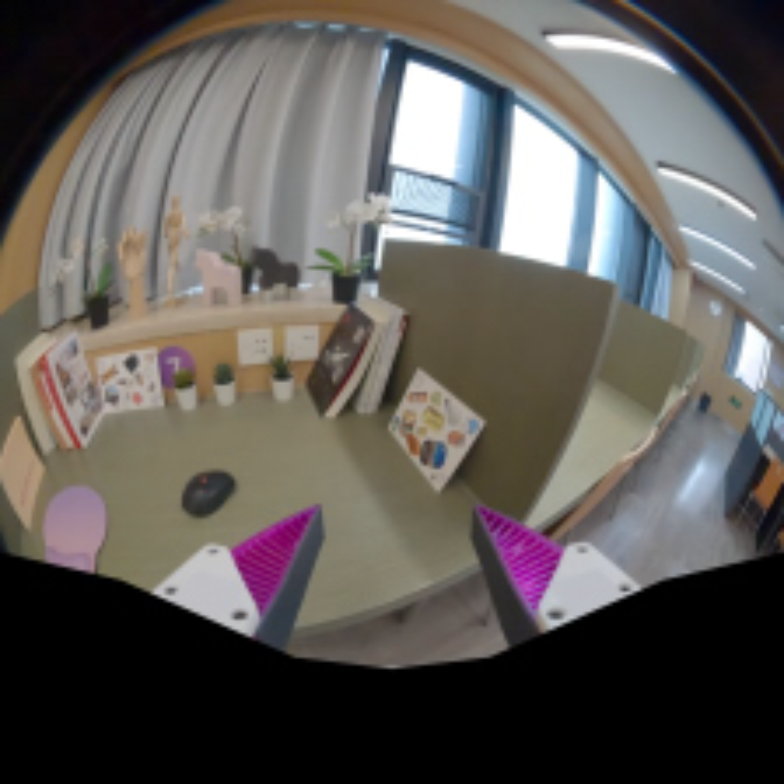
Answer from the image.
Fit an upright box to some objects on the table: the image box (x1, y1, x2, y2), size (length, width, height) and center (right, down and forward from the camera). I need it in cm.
black computer mouse: [182, 469, 234, 518], [9.5, 5.7, 3.9], [-29.7, 16.4, 41.0] cm

